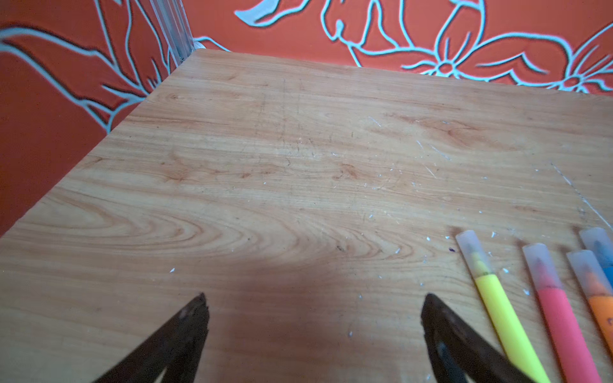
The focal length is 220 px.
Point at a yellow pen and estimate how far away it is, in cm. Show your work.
Pixel: (520, 353)
Opposite edges: (489, 315), (510, 305)
Span in the image = √((510 − 489)² + (315 − 305)²) = 23 px
Real span ≈ 1.6 cm
Distance = focal length × real span ÷ span in the image = 220 × 1.6 ÷ 23 = 15.3 cm
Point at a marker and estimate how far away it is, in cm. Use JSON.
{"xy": [565, 338], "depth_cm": 14.7}
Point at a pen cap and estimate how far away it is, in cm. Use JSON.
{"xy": [475, 257], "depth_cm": 17.9}
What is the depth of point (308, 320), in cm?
15.4
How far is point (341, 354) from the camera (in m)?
0.14
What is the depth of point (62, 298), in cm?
15.4
